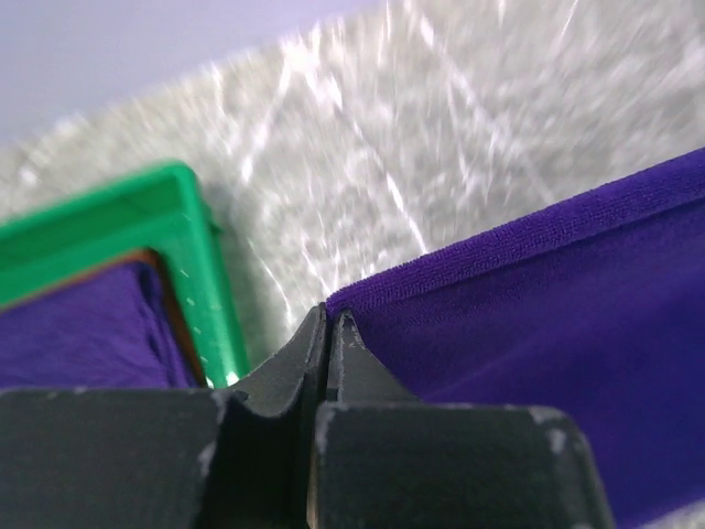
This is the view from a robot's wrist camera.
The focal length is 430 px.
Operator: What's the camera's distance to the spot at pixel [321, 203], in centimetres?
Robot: 37
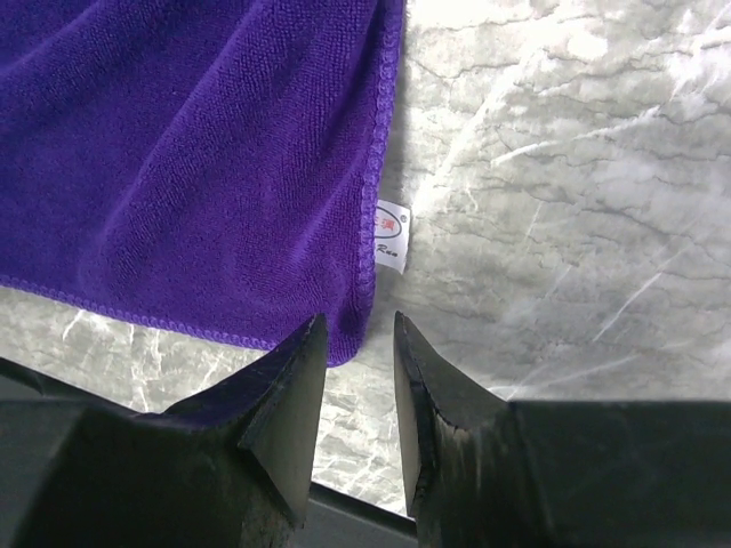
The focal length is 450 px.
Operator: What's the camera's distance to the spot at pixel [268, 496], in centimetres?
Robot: 8
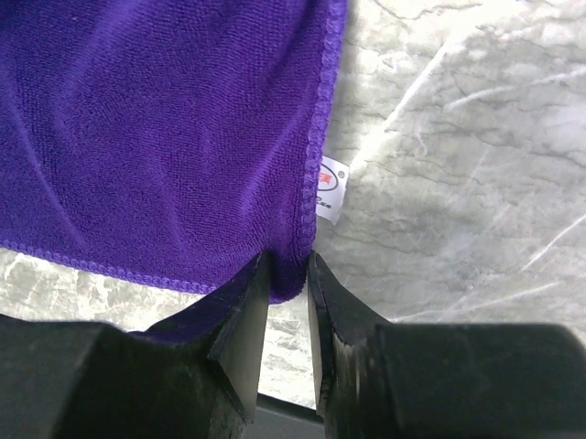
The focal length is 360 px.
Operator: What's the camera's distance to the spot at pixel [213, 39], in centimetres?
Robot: 11
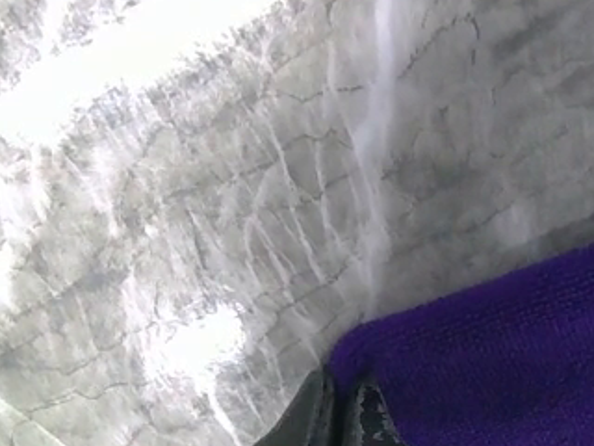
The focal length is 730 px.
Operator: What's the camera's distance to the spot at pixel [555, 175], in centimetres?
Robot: 13
